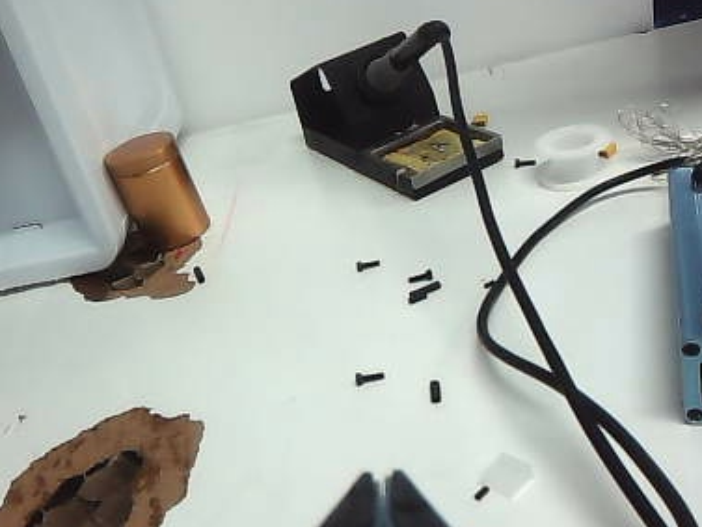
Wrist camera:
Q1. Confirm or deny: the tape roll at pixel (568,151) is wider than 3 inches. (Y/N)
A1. N.

